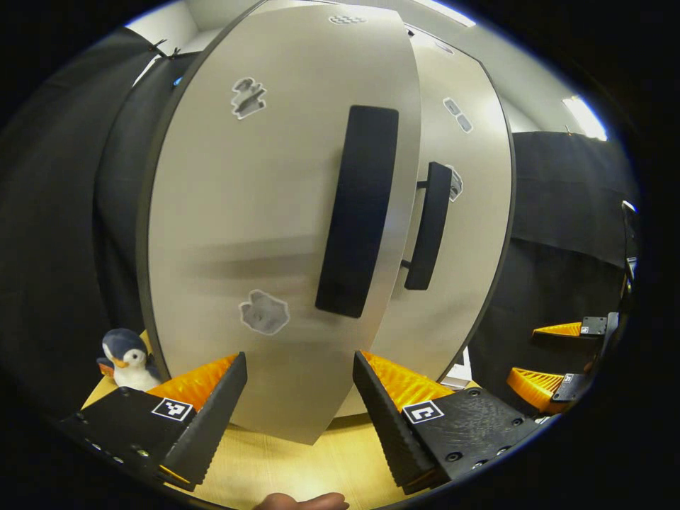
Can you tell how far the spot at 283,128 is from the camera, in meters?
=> 0.144 m from the camera.
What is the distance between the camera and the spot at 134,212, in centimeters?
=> I'd estimate 47.2 cm.
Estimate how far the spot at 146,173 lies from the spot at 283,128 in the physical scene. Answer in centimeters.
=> Somewhere around 15.2 cm.
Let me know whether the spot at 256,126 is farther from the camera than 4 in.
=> yes
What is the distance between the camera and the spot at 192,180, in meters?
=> 0.153 m from the camera.
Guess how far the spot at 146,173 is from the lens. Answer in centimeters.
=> About 15.0 cm.
